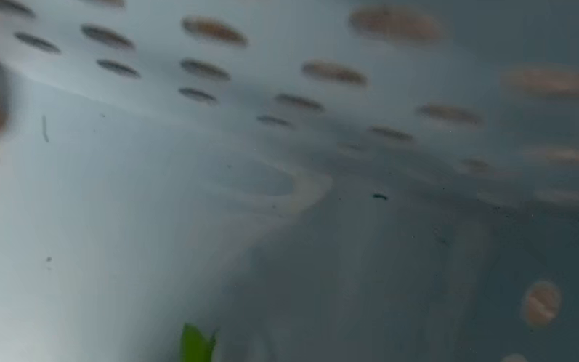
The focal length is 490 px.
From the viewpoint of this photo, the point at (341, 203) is 12 cm away.
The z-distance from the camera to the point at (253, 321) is 11 cm.
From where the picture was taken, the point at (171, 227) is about 11 cm away.
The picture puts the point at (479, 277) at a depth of 13 cm.
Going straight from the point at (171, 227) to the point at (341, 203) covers 4 cm.
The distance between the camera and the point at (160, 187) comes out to 11 cm.
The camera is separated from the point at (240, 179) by 11 cm.
